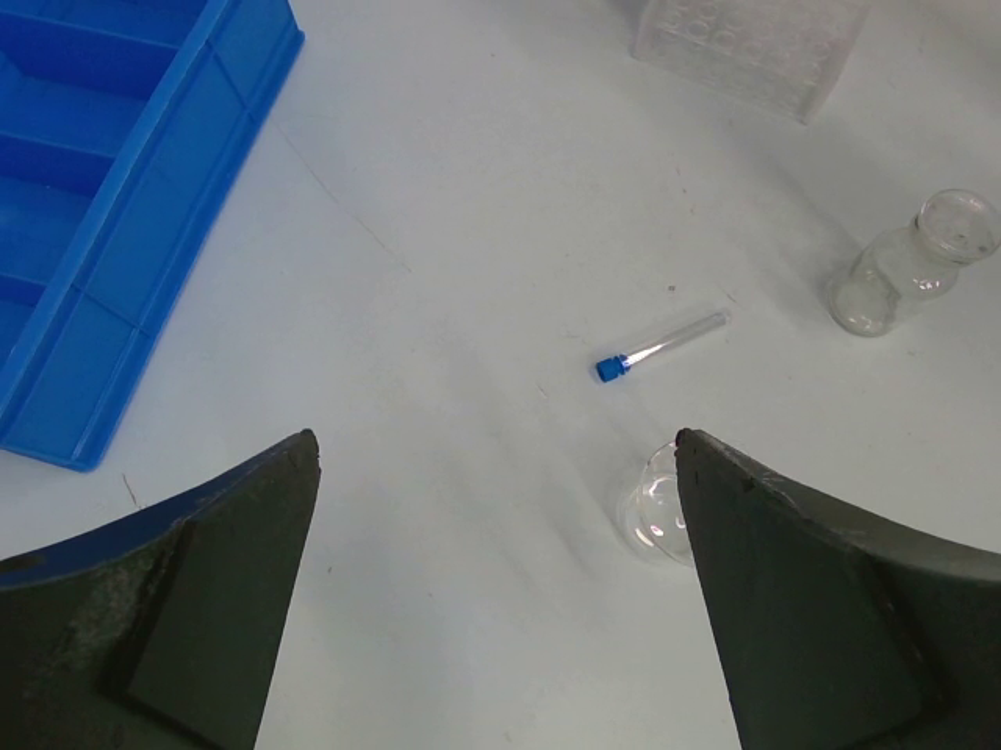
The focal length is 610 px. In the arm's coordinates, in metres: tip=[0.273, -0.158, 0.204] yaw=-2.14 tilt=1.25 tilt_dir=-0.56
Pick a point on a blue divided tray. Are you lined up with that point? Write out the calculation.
Blue divided tray: at (99, 74)
Going straight down, the gripper lands at: (516, 541)
Offset right in the image ≈ -0.277 m
Offset up in the image ≈ 0.306 m
Image right, in the arm's axes = (cos(yaw), sin(yaw)) = (cos(-2.14), sin(-2.14)) = (-0.539, -0.842)
Image up, in the arm's axes = (-sin(yaw), cos(yaw)) = (0.842, -0.539)
Move = offset right × image right + offset up × image up = -0.277 × (-0.539, -0.842) + 0.306 × (0.842, -0.539) = (0.407, 0.068) m
Target = tip + move = (0.273, -0.158) + (0.407, 0.068) = (0.680, -0.090) m
Length of the move = √(0.407² + 0.068²) = 0.413 m
Lined up (within 0.02 m)? 0.413 ≥ 0.02, so no
